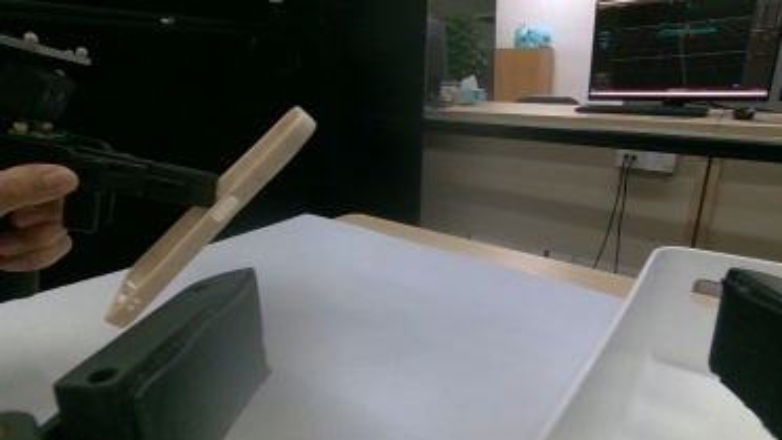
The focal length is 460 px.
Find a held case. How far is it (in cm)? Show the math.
Pixel: (211, 226)
Edge pixels: (107, 320), (305, 114)
Apparent size = √((305 − 107)² + (320 − 114)²) = 286 px
Real size ≈ 16.4 cm
Distance from the camera = focal length × real size ÷ apparent size = 460 × 16.4 ÷ 286 = 26.4 cm
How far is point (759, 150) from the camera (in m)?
0.965
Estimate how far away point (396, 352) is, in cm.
38.3
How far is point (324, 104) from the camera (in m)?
1.597
